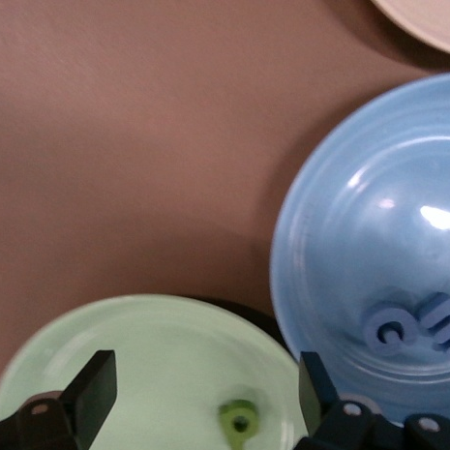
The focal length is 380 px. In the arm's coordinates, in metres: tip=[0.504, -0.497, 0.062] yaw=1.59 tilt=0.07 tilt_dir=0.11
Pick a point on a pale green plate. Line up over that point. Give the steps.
Pale green plate: at (190, 357)
Where the gripper would land: (212, 326)
Offset right in the image: about -0.014 m
Offset up in the image: about -0.024 m
Image right, in the arm's axes = (cos(yaw), sin(yaw)) = (cos(1.59), sin(1.59)) = (-0.019, 1.000)
Image up, in the arm's axes = (-sin(yaw), cos(yaw)) = (-1.000, -0.019)
Move = offset right * image right + offset up * image up = -0.014 * (-0.019, 1.000) + (-0.024) * (-1.000, -0.019) = (0.024, -0.014) m
Goal = tip + move = (0.504, -0.497) + (0.024, -0.014) = (0.528, -0.511) m
Length of the move = sqrt(0.024^2 + (-0.014)^2) = 0.028 m
Lined up already (within 0.02 m)? 0.028 >= 0.02, so no
